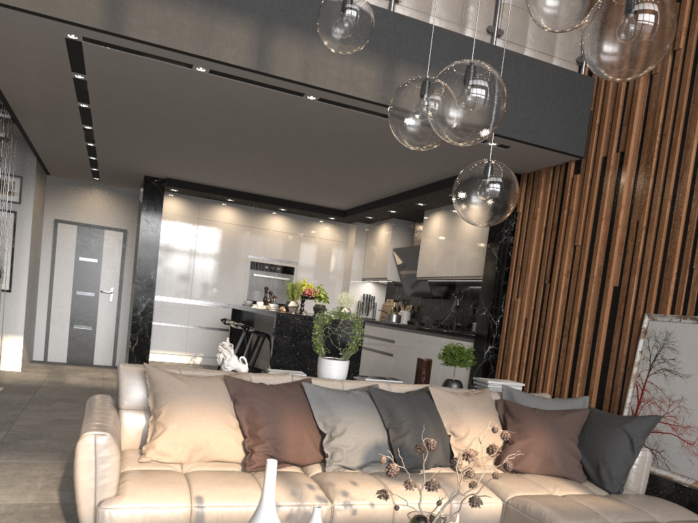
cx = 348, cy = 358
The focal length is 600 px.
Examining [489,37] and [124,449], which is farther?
[489,37]

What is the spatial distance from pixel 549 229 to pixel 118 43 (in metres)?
3.46

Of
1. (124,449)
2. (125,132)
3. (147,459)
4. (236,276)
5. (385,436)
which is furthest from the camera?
(236,276)

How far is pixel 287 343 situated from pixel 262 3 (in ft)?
9.25

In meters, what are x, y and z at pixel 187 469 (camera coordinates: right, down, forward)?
(-0.80, 0.55, 2.96)

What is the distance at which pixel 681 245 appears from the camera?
3.82 meters

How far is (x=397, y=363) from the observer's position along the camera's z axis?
282 inches

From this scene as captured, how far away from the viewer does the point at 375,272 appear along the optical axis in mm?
8427

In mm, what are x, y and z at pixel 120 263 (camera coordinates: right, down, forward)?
(-3395, -1421, 8885)

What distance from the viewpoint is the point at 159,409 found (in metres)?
3.02

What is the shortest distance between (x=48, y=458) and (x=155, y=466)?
162 cm

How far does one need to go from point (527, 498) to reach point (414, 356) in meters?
3.78

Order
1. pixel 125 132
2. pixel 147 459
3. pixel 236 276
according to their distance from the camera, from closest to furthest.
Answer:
pixel 147 459, pixel 125 132, pixel 236 276

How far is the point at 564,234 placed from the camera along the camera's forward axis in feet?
15.8

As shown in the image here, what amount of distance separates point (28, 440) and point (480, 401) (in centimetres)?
333

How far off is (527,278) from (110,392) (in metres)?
4.70

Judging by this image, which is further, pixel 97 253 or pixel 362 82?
pixel 97 253

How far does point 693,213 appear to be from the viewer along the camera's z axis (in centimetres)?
374

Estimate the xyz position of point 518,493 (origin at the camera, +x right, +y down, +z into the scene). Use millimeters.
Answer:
(911, 726, 3209)

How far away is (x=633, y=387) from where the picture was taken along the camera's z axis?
3.98m

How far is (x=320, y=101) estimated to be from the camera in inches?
163

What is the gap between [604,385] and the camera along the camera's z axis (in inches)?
170

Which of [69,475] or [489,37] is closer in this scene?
[69,475]
